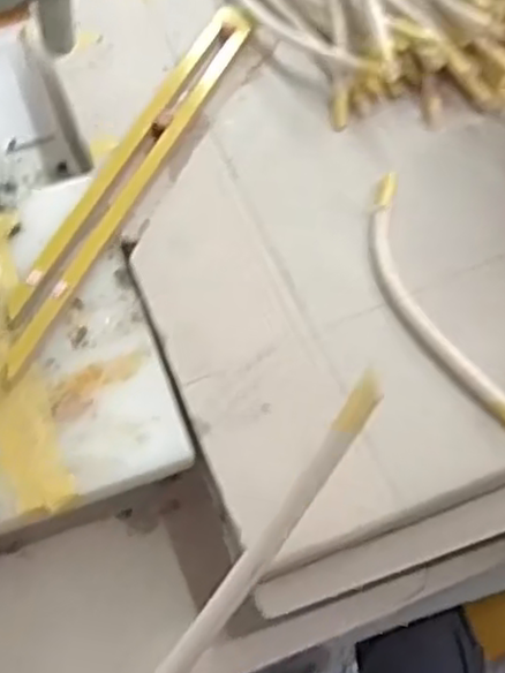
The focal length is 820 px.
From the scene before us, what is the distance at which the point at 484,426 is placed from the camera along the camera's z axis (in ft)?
1.440

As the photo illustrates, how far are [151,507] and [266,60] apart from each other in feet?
1.006

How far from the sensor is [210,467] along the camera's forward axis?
42.9 cm

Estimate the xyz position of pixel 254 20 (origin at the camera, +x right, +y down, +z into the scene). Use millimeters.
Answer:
(1, -226, 562)

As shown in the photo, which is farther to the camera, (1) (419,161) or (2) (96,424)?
(1) (419,161)

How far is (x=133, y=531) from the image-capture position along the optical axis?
477 millimetres

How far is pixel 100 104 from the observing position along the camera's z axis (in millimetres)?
538

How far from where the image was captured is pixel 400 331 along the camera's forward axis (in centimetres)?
45.8

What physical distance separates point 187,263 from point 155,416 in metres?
0.097

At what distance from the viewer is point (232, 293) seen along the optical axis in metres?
0.474

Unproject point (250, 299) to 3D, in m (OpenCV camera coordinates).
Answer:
(-0.002, -0.023, 0.473)

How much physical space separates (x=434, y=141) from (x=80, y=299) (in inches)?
9.73

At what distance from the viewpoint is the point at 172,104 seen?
52.4 centimetres

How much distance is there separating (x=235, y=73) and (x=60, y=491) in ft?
0.988

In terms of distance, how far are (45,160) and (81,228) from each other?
13.8cm

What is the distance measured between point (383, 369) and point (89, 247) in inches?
7.26

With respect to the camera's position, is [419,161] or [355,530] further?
[419,161]

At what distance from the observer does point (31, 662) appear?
457 mm

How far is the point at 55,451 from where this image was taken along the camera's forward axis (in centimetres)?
43.0

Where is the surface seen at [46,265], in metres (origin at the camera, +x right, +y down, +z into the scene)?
(-0.122, -0.042, 0.470)
